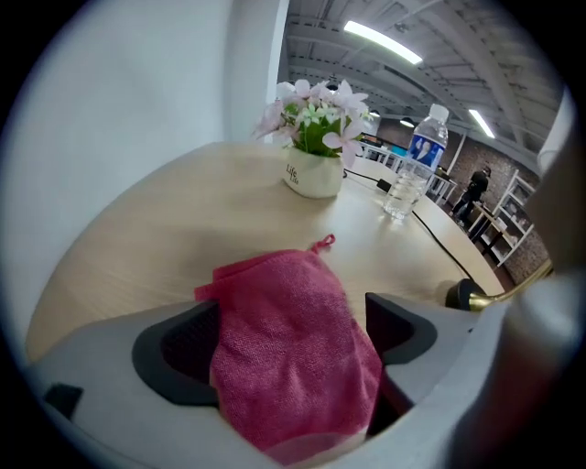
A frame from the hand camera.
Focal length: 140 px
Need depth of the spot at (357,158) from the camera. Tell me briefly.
The range from the camera to the spot at (357,158) is 56.9 cm.

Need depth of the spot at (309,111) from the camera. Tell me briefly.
The range from the camera to the spot at (309,111) is 14.2 cm.

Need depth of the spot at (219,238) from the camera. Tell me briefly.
The range from the camera to the spot at (219,238) is 14.9 cm.

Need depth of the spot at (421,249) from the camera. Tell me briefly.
The range from the camera to the spot at (421,249) is 19.1 cm.

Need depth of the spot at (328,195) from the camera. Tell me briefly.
The range from the camera to the spot at (328,195) is 25.7 cm.

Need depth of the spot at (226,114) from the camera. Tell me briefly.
The range from the camera to the spot at (226,114) is 69.7 cm.

